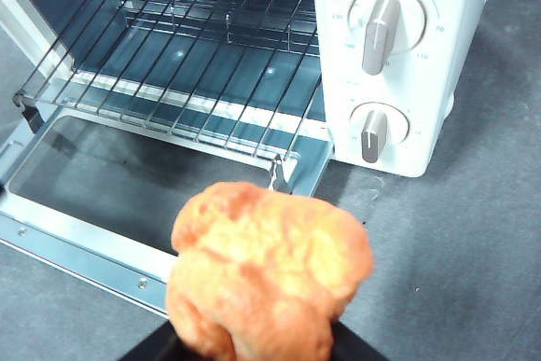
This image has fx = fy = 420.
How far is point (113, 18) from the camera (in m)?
0.436
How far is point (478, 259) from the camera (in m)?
0.294
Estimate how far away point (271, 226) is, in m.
0.100
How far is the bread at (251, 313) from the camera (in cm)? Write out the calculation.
True size ≈ 4.1 cm
Edges: (169, 313), (339, 314)
Size in the image = √((339 − 169)² + (314 − 313)²) = 170 px
Distance = focal length × true size / size in the image = 420 × 4.1 / 170 = 10.1 cm
